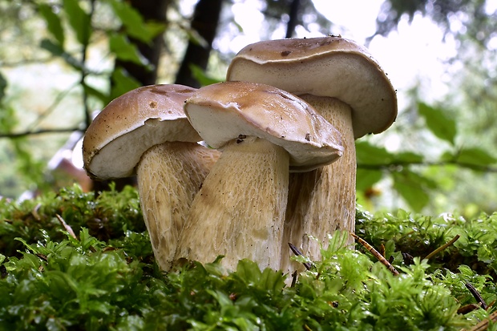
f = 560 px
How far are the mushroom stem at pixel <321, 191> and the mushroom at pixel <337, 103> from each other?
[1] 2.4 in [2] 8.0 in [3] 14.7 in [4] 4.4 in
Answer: [1]
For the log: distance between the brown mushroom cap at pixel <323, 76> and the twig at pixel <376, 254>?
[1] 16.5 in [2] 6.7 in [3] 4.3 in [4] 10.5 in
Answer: [3]
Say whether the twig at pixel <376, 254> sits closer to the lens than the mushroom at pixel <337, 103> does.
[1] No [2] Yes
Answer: [2]
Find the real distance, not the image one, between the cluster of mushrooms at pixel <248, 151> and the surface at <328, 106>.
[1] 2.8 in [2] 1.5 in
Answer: [1]
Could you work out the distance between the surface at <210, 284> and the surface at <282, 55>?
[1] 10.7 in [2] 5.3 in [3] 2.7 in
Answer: [2]
